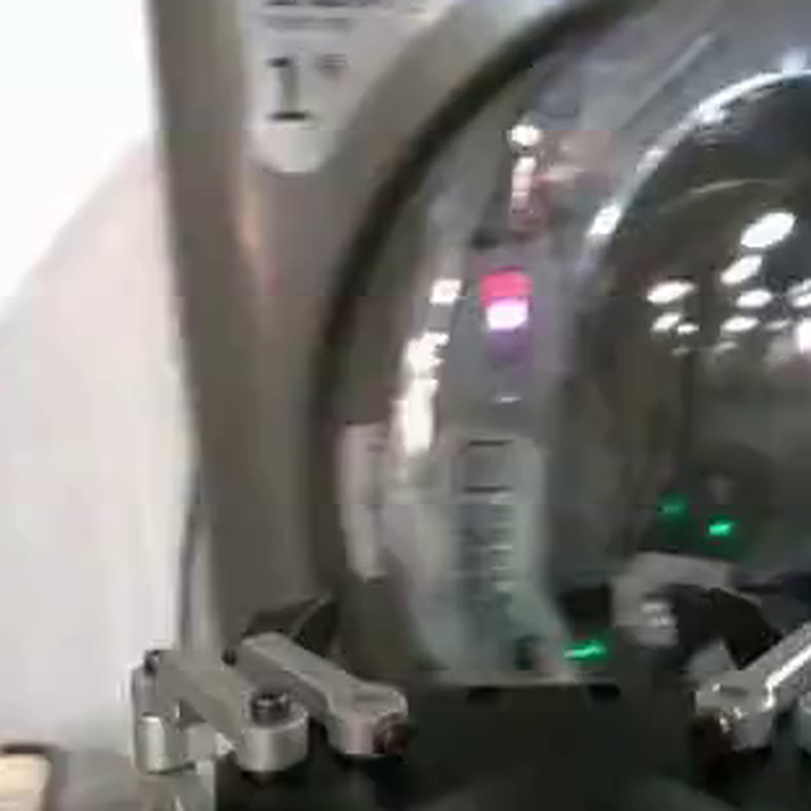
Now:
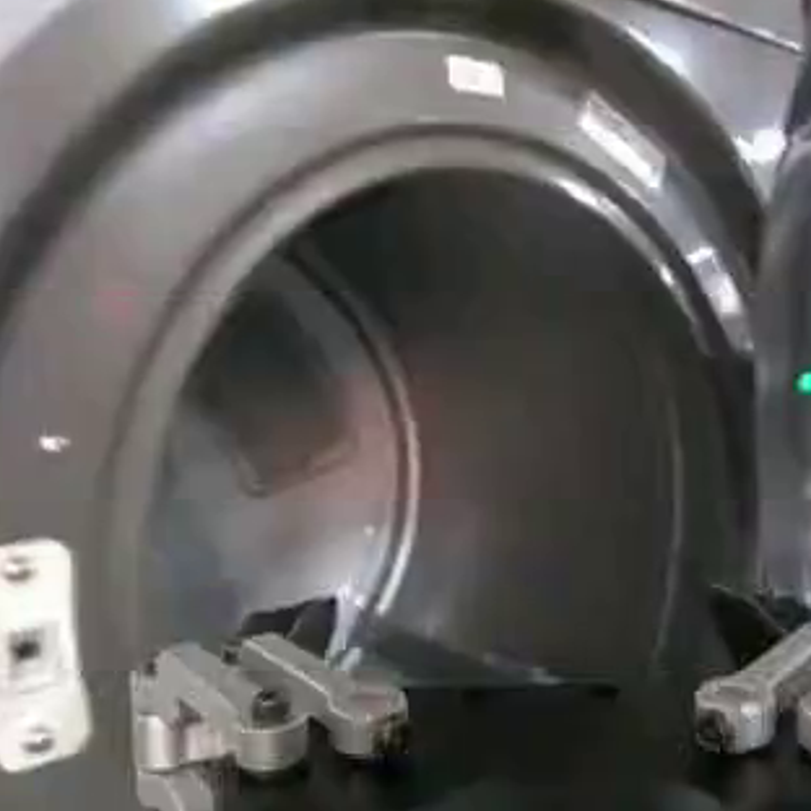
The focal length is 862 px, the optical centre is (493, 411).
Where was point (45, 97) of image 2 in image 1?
[397, 114]
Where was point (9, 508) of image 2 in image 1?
[369, 401]
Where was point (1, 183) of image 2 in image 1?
[369, 177]
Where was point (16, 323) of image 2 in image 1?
[376, 274]
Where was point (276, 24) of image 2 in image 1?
[558, 37]
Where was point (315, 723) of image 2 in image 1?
on the gripper
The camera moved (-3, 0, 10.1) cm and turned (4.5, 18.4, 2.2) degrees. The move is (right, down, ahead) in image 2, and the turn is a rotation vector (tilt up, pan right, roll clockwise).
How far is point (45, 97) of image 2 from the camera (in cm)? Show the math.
Match in image 1: (397, 114)
Lens distortion: small
Without the rotation = (397, 114) rotated by (-4.5, -18.4, -2.2) degrees = (90, 174)
Disparity in y = 174 - 97 = 77 px
Pixels from centre = 174 - 411 = -237 px
Depth = (focal length × move down - pixels from centre × move ahead) / disparity = (862 × 0 - (-237) × 10.1) / 77 = (0 - (-2393.7)) / 77 = 2393.7 / 77 = 31.1 cm
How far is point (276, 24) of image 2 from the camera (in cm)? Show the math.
Match in image 1: (558, 37)
Lens distortion: small
Without the rotation = (558, 37) rotated by (-4.5, -18.4, -2.2) degrees = (266, 109)
Disparity in y = 109 - 24 = 85 px
Pixels from centre = 109 - 411 = -302 px
Depth = (focal length × move down - pixels from centre × move ahead) / disparity = (862 × 0 - (-302) × 10.1) / 85 = (0 - (-3050.2)) / 85 = 3050.2 / 85 = 35.9 cm
